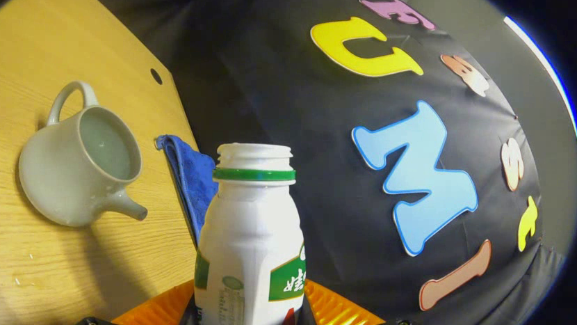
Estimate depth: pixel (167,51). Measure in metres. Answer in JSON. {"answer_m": 0.564}
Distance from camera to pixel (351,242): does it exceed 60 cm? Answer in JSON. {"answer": false}
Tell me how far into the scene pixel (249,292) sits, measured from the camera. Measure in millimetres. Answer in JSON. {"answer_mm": 72}
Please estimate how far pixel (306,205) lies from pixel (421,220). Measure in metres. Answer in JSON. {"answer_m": 0.287}
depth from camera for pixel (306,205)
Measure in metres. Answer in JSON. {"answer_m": 0.455}
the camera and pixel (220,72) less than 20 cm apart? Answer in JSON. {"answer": false}
